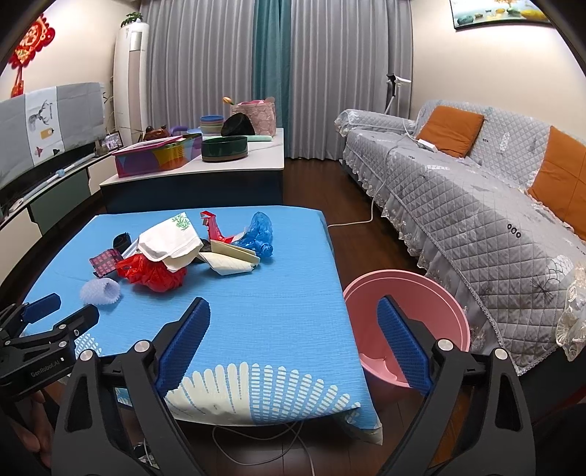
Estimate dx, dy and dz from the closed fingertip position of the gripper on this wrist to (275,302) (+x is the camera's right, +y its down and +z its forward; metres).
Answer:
(-0.025, 0.052, 0.179)

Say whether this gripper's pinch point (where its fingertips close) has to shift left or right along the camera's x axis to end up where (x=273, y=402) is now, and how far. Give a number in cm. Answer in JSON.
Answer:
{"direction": "left", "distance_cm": 2.1}

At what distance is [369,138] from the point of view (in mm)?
1247

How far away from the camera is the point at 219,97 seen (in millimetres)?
1888

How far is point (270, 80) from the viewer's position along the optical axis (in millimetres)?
1790

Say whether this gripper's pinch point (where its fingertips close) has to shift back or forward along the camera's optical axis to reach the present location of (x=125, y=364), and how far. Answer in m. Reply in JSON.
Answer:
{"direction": "back", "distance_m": 0.077}

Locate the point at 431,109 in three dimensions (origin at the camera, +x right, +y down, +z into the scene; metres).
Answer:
(1.166, -1.102, 1.393)

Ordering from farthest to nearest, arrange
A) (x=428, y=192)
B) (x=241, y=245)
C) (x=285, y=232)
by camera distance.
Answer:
(x=428, y=192) > (x=285, y=232) > (x=241, y=245)

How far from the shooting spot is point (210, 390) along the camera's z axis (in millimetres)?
192

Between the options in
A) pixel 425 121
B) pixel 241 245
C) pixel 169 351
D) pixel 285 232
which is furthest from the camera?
pixel 425 121

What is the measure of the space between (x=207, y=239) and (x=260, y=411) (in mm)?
342

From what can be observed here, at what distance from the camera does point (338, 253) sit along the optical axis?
0.951 metres

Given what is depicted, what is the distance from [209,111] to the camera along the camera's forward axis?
6.436ft

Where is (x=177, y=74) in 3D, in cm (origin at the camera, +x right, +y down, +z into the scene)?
(-122.7, -175.9, 166.9)

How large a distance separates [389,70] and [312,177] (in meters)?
1.612

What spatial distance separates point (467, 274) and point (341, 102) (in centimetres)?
213.6

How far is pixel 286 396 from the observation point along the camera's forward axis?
0.194m

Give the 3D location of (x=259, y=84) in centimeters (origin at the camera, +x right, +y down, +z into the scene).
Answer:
(-33.2, -154.8, 183.3)

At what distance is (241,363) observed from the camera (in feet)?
0.741

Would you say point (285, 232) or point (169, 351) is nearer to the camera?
point (169, 351)

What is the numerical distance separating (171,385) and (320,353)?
8.38 inches

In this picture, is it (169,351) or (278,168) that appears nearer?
(169,351)

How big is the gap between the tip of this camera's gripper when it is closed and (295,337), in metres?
0.157

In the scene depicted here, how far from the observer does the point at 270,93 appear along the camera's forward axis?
1.865 meters

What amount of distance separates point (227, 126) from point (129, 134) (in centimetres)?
145.8

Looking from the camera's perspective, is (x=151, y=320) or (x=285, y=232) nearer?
(x=151, y=320)

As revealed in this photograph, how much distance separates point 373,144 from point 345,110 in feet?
2.404
